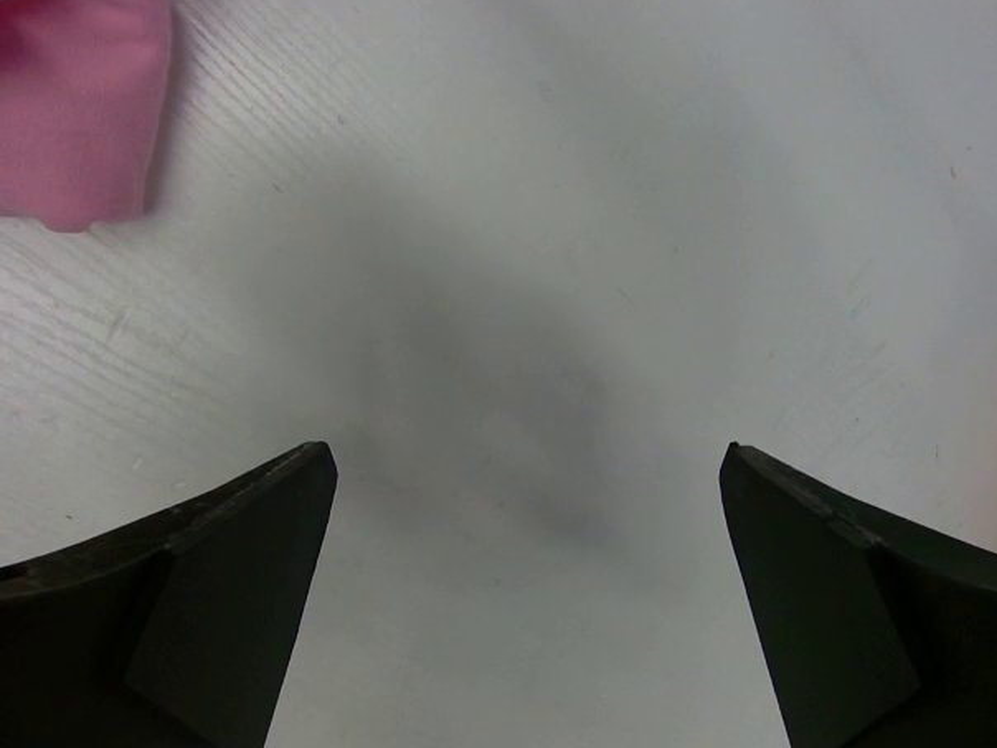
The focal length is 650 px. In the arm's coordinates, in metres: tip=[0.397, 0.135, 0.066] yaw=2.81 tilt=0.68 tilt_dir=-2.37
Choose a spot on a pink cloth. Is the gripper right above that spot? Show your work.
Pink cloth: pixel (86, 25)
Spot straight below the gripper: (459, 368)
Offset right in the image ≈ -0.083 m
Offset up in the image ≈ 0.090 m
Image right, in the arm's axes = (cos(yaw), sin(yaw)) = (cos(2.81), sin(2.81)) = (-0.946, 0.326)
Image up, in the arm's axes = (-sin(yaw), cos(yaw)) = (-0.326, -0.946)
Move = offset right × image right + offset up × image up = -0.083 × (-0.946, 0.326) + 0.090 × (-0.326, -0.946) = (0.049, -0.112) m
New position = tip + move = (0.397, 0.135) + (0.049, -0.112) = (0.446, 0.023) m
Distance to move = √(0.049² + (-0.112)²) = 0.122 m
Lined up (within 0.02 m)? 0.122 ≥ 0.02, so no
